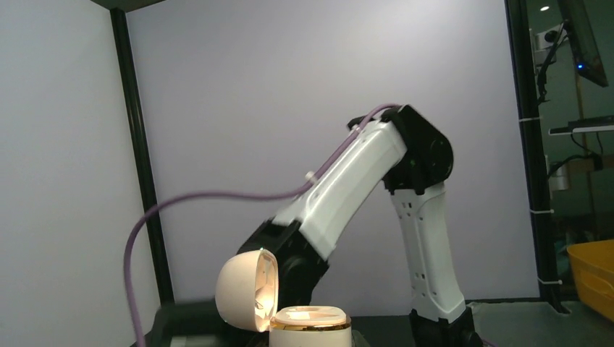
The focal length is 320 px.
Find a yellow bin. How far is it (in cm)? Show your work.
Position in the image: (591, 254)
Opposite edges: (590, 242), (590, 306)
Size in pixels = 306 − 242 = 64 px
Physical size ≈ 13.4 cm
Distance = focal length × physical size ÷ size in pixels = 320 × 13.4 ÷ 64 = 67.0 cm
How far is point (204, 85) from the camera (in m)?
0.890
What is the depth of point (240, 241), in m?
0.893
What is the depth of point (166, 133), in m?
0.931
